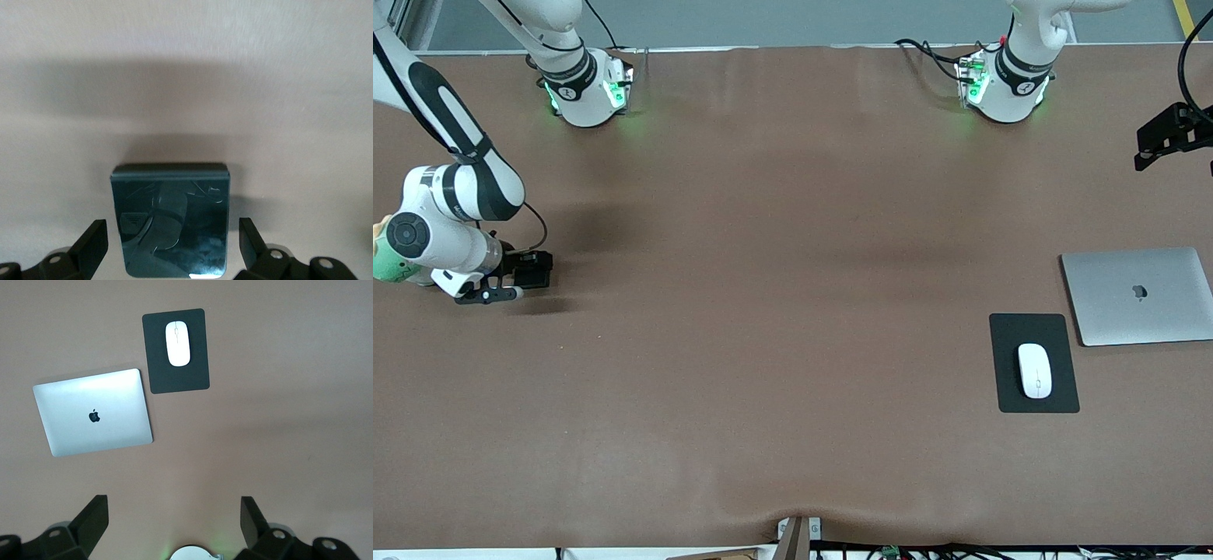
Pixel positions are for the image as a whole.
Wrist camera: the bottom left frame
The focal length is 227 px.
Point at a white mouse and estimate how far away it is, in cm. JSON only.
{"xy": [179, 335], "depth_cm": 57.9}
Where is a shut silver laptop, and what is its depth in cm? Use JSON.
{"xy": [94, 420], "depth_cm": 64.1}
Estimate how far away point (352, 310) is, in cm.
58.3
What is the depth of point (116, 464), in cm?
67.4
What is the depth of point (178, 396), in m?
0.63
